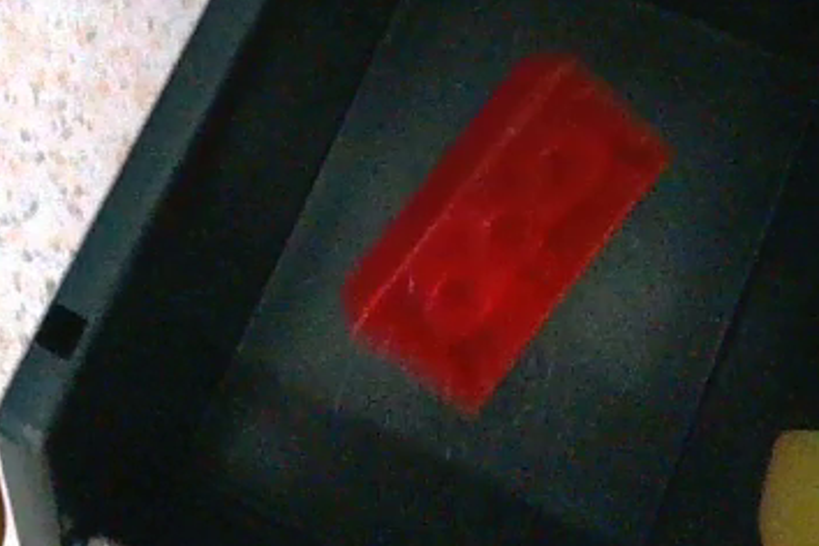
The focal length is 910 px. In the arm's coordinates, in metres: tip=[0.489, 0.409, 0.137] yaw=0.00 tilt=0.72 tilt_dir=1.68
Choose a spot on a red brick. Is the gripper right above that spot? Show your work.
Red brick: pixel (503, 230)
Spot straight below the gripper: (429, 430)
Gap right in the picture ≈ 0.017 m
Gap up in the picture ≈ 0.039 m
Picture right, in the arm's axes = (cos(yaw), sin(yaw)) = (cos(0.00), sin(0.00)) = (1.000, 0.000)
Picture up, in the arm's axes = (-sin(yaw), cos(yaw)) = (0.000, 1.000)
Move = gap right × picture right + gap up × picture up = 0.017 × (1.000, 0.000) + 0.039 × (0.000, 1.000) = (0.017, 0.039) m
New position = tip + move = (0.489, 0.409) + (0.017, 0.039) = (0.506, 0.448) m
Distance to move = √(0.017² + 0.039²) = 0.043 m
Lined up (within 0.02 m)? 0.043 ≥ 0.02, so no
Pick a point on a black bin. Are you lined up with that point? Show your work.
Black bin: pixel (190, 207)
Spot straight below the gripper: (429, 430)
Gap right in the picture ≈ -0.035 m
Gap up in the picture ≈ 0.039 m
Picture right, in the arm's axes = (cos(yaw), sin(yaw)) = (cos(0.00), sin(0.00)) = (1.000, 0.000)
Picture up, in the arm's axes = (-sin(yaw), cos(yaw)) = (0.000, 1.000)
Move = gap right × picture right + gap up × picture up = -0.035 × (1.000, 0.000) + 0.039 × (0.000, 1.000) = (-0.035, 0.039) m
New position = tip + move = (0.489, 0.409) + (-0.035, 0.039) = (0.454, 0.448) m
Distance to move = √((-0.035)² + 0.039²) = 0.052 m
Lined up (within 0.02 m)? 0.052 ≥ 0.02, so no
